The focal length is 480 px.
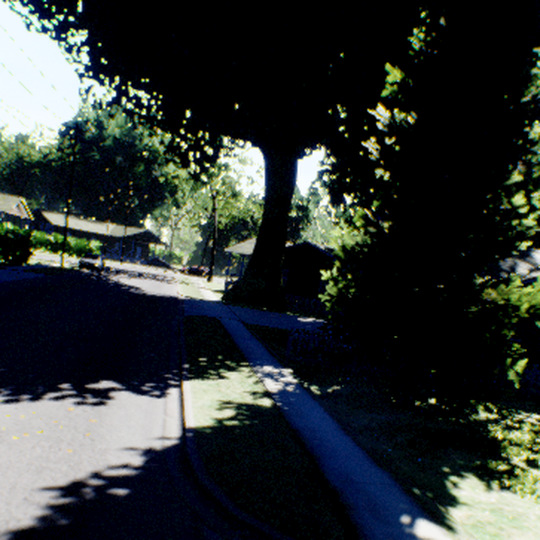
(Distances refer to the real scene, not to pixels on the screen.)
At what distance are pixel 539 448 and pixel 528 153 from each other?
6.98 metres

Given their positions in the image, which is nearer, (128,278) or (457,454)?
(457,454)

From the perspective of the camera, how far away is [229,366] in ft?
45.1

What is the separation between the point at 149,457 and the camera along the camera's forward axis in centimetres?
685

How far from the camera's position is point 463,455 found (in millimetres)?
9371

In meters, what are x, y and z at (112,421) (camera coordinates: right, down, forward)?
(-2.76, 2.69, 8.07)

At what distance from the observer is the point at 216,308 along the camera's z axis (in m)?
31.4

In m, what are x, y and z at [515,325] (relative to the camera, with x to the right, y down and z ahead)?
(10.86, 2.54, 20.65)

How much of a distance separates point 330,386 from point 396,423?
3.20 metres

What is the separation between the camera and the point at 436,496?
23.3 ft

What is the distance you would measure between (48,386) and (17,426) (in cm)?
232

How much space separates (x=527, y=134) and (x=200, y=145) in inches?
1124

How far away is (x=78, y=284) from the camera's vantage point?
1238 inches

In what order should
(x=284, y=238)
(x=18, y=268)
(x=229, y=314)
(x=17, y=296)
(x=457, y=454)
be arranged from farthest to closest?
(x=284, y=238), (x=18, y=268), (x=229, y=314), (x=17, y=296), (x=457, y=454)

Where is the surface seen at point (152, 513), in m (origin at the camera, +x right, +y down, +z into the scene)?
(-1.38, 2.86, 5.22)

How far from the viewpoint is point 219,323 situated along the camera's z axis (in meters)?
23.4

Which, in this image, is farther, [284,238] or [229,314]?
[284,238]

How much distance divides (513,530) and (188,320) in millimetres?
17868

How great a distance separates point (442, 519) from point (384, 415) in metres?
5.51

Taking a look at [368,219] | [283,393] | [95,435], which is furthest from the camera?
[368,219]

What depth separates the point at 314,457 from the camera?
7.64 meters

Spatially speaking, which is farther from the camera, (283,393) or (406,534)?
(283,393)

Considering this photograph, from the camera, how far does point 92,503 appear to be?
5.26 metres
